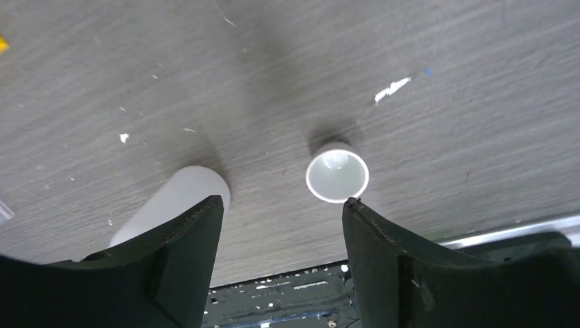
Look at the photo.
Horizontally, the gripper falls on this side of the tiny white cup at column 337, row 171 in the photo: left
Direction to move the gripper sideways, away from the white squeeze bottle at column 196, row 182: right.
